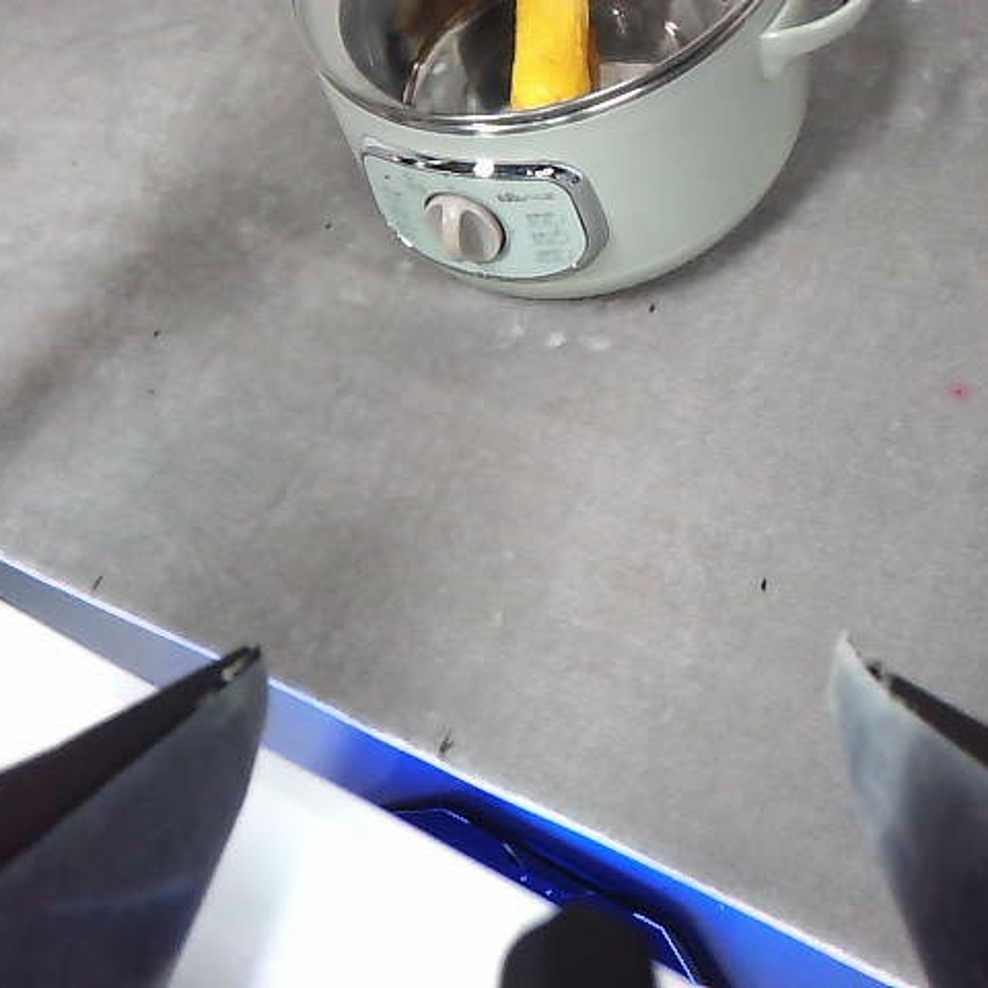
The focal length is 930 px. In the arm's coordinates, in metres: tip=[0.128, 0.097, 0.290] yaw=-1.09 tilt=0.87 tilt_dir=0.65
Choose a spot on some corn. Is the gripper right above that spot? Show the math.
Corn: at (552, 48)
Going straight down, the gripper lands at: (690, 867)
Error right in the image ~ -0.044 m
Error up in the image ~ 0.377 m
Image right, in the arm's axes = (cos(yaw), sin(yaw)) = (cos(-1.09), sin(-1.09)) = (0.462, -0.887)
Image up, in the arm's axes = (-sin(yaw), cos(yaw)) = (0.887, 0.462)
Move = error right * image right + error up * image up = -0.044 * (0.462, -0.887) + 0.377 * (0.887, 0.462) = (0.314, 0.213) m
New position = tip + move = (0.128, 0.097) + (0.314, 0.213) = (0.442, 0.310) m
Distance to move = sqrt(0.314**2 + 0.213**2) = 0.379 m
Lined up (within 0.02 m)? 0.379 >= 0.02, so no
